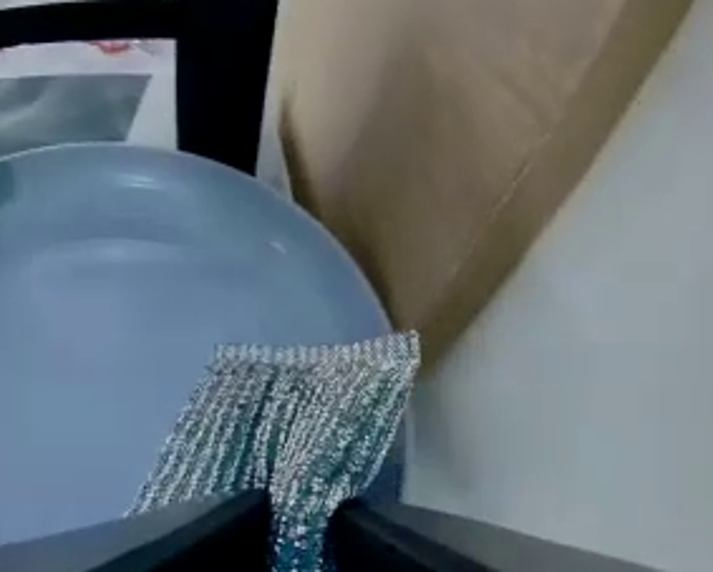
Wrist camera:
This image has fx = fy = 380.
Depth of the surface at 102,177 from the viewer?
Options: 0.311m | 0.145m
0.145m
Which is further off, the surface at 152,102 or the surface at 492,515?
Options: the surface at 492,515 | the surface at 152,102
the surface at 152,102
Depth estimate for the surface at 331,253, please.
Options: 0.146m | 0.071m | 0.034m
0.146m
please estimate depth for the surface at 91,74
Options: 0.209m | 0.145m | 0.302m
0.302m
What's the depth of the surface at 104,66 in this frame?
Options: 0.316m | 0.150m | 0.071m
0.316m
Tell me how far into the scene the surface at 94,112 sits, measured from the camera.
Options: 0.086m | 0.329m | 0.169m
0.329m
